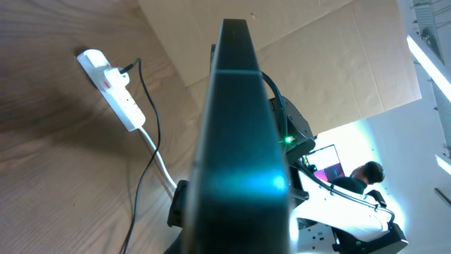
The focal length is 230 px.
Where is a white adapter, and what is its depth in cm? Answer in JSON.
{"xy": [110, 81], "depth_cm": 49.9}
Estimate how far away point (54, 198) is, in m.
0.359
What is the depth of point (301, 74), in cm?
84.1
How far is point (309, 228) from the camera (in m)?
0.445
